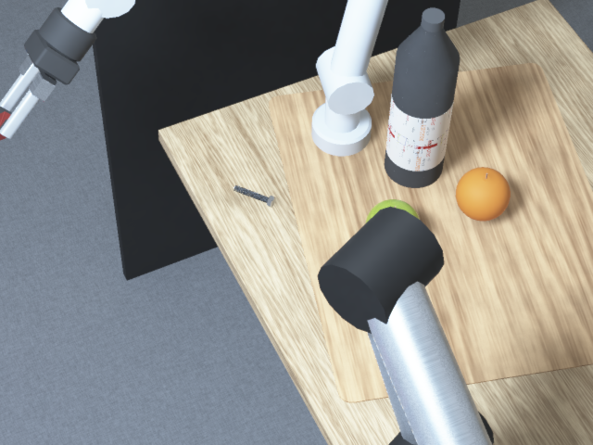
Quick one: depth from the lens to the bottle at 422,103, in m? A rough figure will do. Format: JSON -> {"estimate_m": 1.9}
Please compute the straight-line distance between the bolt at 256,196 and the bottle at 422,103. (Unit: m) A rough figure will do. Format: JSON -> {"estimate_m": 0.3}
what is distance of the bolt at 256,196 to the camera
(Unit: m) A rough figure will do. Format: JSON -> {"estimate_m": 2.1}
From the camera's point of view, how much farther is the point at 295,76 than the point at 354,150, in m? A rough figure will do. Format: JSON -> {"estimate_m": 0.5}
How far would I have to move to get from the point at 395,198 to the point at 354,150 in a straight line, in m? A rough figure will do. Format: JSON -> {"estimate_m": 0.1}
